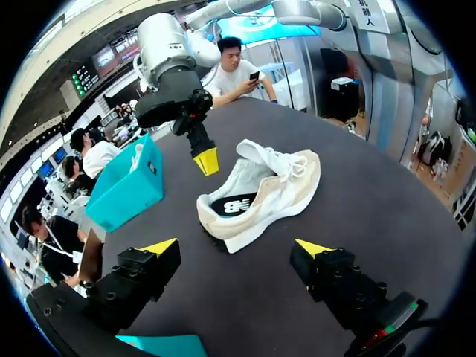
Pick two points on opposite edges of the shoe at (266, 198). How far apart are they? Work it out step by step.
True span ≈ 14.1 cm
Endpoints: (231, 172), (289, 216)
Apparent span = √((289 - 231)² + (216 - 172)²) = 73 px
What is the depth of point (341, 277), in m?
0.050
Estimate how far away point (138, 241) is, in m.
0.376
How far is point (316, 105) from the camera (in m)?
1.671
